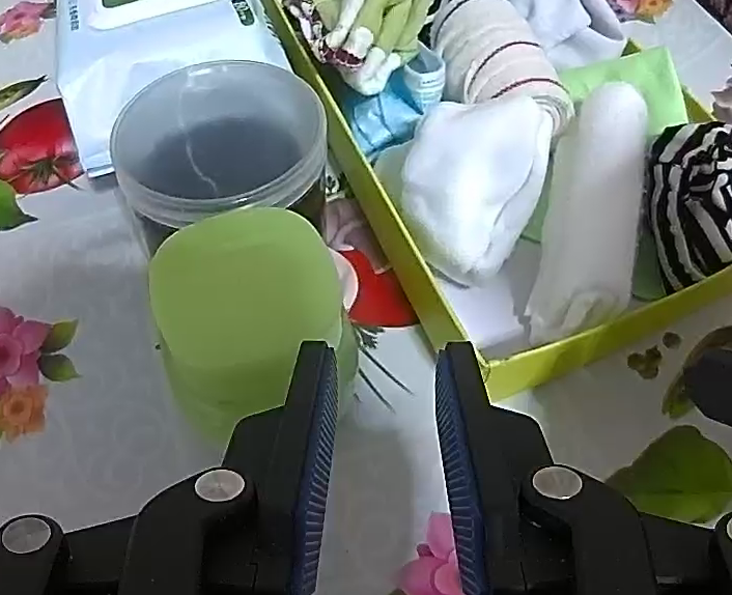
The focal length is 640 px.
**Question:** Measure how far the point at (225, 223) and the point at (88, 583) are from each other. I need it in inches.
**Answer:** 4.4 in

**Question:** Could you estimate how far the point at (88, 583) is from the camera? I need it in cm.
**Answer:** 7.2 cm

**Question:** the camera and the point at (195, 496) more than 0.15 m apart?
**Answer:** no

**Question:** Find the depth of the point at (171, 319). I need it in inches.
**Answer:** 6.0 in

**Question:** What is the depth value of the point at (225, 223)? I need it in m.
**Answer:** 0.169 m

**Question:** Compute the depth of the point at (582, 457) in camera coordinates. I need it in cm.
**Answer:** 19.6 cm

